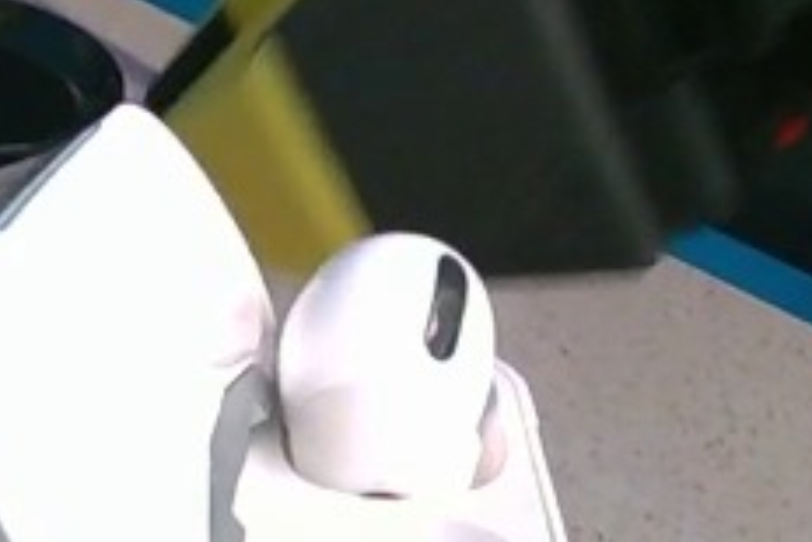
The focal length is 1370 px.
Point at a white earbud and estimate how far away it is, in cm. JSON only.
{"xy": [386, 333], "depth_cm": 8.8}
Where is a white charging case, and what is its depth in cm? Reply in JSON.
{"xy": [68, 526], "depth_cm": 6.3}
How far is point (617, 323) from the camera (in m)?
0.64
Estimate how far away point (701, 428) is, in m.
0.59
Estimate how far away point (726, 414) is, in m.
0.60
